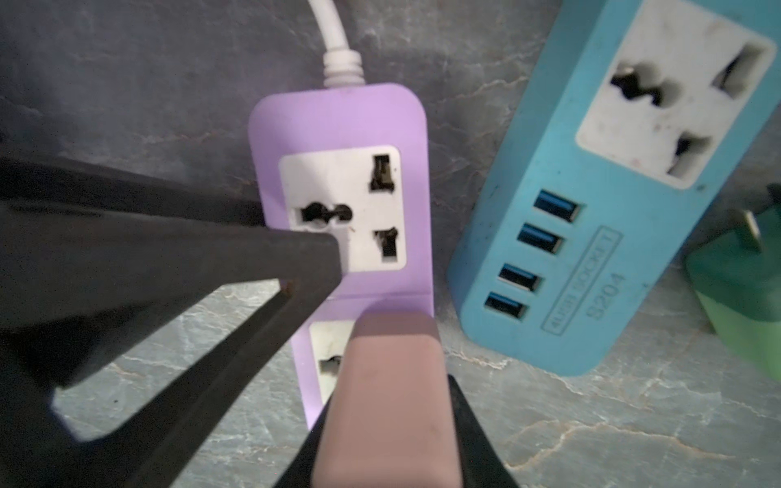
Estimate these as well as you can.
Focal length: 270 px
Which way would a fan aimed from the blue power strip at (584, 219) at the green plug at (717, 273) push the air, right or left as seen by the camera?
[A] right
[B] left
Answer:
A
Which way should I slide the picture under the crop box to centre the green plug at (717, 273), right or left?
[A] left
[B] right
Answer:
A
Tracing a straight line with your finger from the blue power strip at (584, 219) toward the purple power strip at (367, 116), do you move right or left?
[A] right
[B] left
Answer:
B
